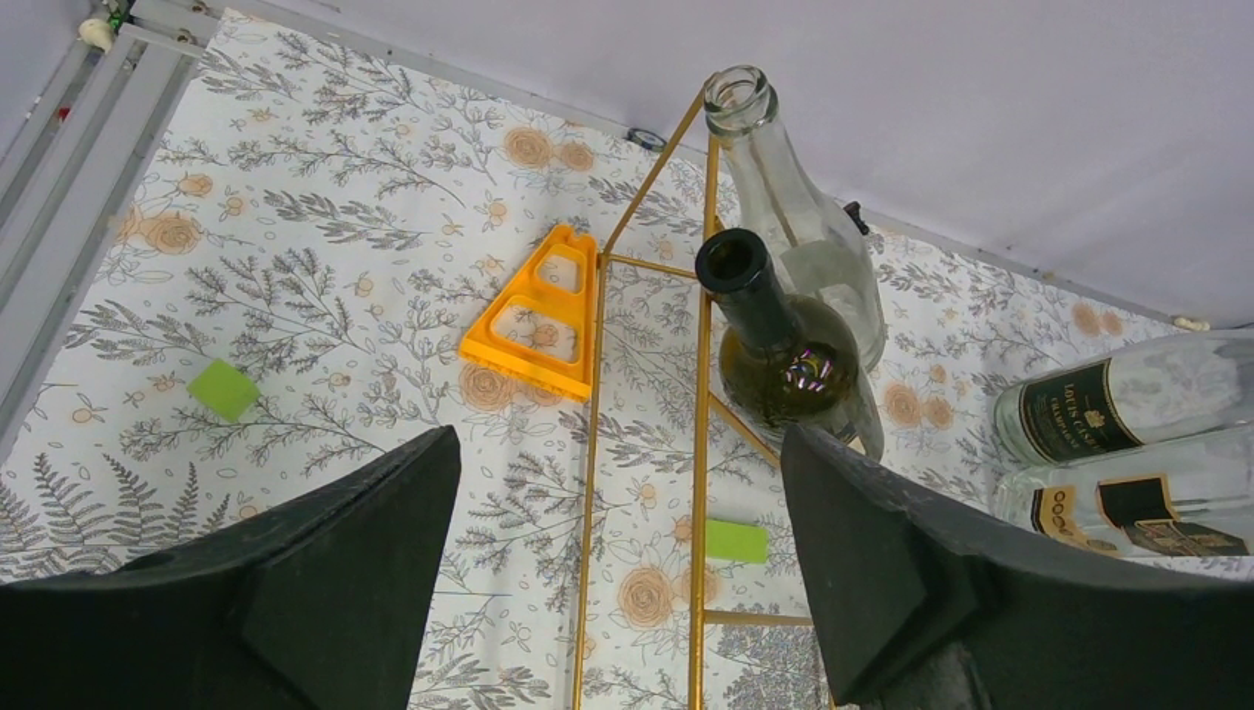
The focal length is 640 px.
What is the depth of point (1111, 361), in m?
0.50
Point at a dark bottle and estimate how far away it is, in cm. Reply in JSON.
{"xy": [794, 377], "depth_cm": 31.4}
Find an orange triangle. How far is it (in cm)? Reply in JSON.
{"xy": [533, 295], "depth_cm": 46.6}
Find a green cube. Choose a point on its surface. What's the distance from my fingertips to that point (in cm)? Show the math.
Where the fingertips would meet: at (620, 442), depth: about 14.9 cm
Green cube: at (224, 391), depth: about 36.6 cm
Forward = object depth - fingertip depth = 36.6 - 14.9 = 21.7 cm
Right of the fingertips: about -23.3 cm
Down from the fingertips: about -0.2 cm
Distance = sqrt(forward^2 + right^2 + down^2) = sqrt(21.7^2 + (-23.3)^2 + (-0.2)^2) = 31.8 cm
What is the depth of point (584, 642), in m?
0.41
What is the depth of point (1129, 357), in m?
0.49
